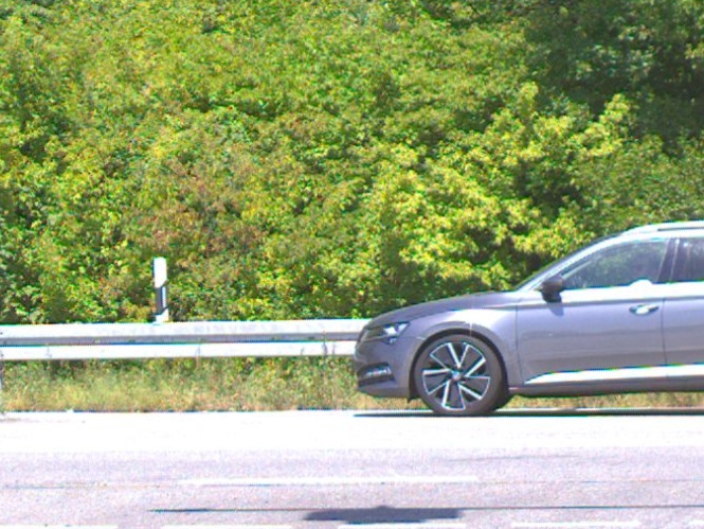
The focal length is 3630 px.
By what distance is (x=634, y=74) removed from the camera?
3362cm

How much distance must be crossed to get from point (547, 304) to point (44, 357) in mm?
7982

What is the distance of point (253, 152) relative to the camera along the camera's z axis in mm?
35967

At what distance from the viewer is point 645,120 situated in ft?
109

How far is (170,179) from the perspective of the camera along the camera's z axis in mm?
35594

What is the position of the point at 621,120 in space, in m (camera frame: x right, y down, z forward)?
(2.47, -1.31, 33.26)

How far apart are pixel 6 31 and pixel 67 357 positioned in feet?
13.8

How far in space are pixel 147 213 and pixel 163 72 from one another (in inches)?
90.8

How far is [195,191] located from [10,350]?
2816 mm

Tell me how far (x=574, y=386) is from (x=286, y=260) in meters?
6.74

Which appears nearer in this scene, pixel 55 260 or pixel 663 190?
pixel 663 190

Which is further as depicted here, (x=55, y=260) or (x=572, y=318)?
(x=55, y=260)

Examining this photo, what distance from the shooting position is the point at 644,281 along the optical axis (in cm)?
2822

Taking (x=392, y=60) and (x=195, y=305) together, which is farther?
(x=392, y=60)

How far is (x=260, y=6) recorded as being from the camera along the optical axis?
43530 millimetres

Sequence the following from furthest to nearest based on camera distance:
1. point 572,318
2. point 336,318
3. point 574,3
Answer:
1. point 574,3
2. point 336,318
3. point 572,318

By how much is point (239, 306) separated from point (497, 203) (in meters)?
2.61

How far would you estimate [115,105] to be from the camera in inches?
1433

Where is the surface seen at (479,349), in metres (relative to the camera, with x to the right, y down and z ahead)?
(0.99, 0.65, 28.37)

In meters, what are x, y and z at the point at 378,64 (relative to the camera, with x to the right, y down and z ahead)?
(0.27, -1.97, 35.97)

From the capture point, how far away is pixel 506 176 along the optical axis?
3338 centimetres

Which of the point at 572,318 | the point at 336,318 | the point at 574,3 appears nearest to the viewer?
the point at 572,318

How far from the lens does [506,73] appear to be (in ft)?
113
